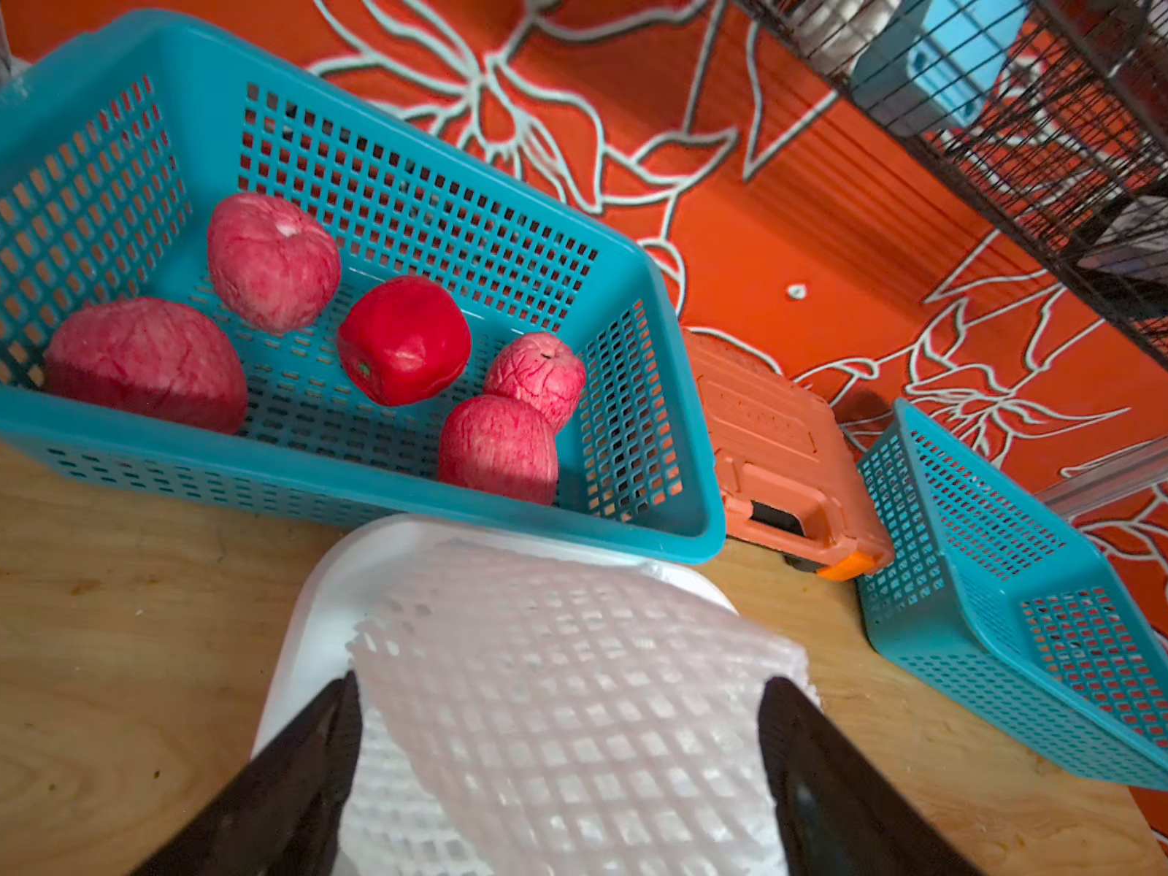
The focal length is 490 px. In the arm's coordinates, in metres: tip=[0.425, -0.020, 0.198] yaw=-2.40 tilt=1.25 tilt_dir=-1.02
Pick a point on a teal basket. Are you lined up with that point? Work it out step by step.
Teal basket: at (41, 211)
Spot straight below the gripper: (366, 807)
Gap right in the image ≈ -0.194 m
Gap up in the image ≈ 0.173 m
Image right, in the arm's axes = (cos(yaw), sin(yaw)) = (cos(-2.40), sin(-2.40)) = (-0.737, -0.675)
Image up, in the arm's axes = (-sin(yaw), cos(yaw)) = (0.675, -0.737)
Move = gap right · image right + gap up · image up = -0.194 · (-0.737, -0.675) + 0.173 · (0.675, -0.737) = (0.260, 0.003) m
Target = tip + move = (0.425, -0.020) + (0.260, 0.003) = (0.685, -0.017) m
Length of the move = √(0.260² + 0.003²) = 0.260 m
Lined up (within 0.02 m)? 0.260 ≥ 0.02, so no
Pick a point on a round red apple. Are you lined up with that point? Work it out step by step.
Round red apple: at (271, 253)
Spot straight below the gripper: (366, 807)
Gap right in the image ≈ -0.121 m
Gap up in the image ≈ 0.216 m
Image right, in the arm's axes = (cos(yaw), sin(yaw)) = (cos(-2.40), sin(-2.40)) = (-0.737, -0.675)
Image up, in the arm's axes = (-sin(yaw), cos(yaw)) = (0.675, -0.737)
Move = gap right · image right + gap up · image up = -0.121 · (-0.737, -0.675) + 0.216 · (0.675, -0.737) = (0.235, -0.078) m
Target = tip + move = (0.425, -0.020) + (0.235, -0.078) = (0.660, -0.098) m
Length of the move = √(0.235² + (-0.078)²) = 0.248 m
Lined up (within 0.02 m)? 0.248 ≥ 0.02, so no
